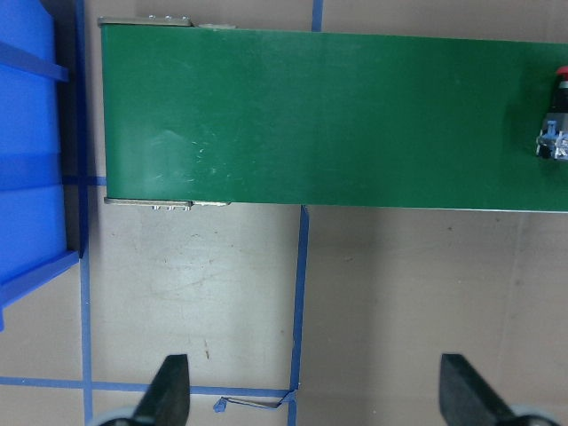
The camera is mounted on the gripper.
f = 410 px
Seen from the camera, the point at (427, 31) lies at a depth of 42 centimetres.
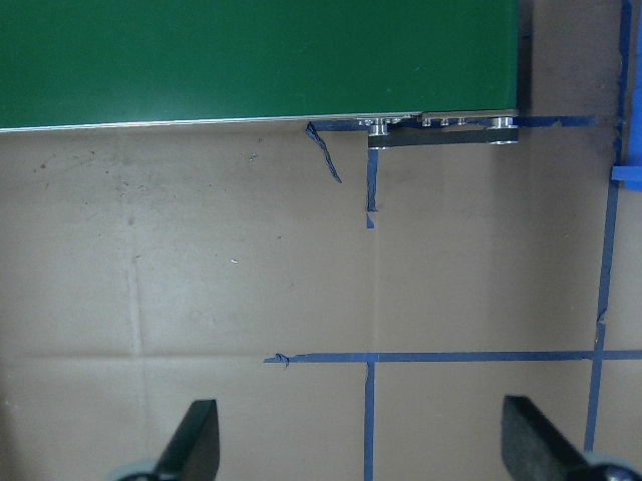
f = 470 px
Seen from the camera, the point at (299, 247) lies at a depth of 48 centimetres.
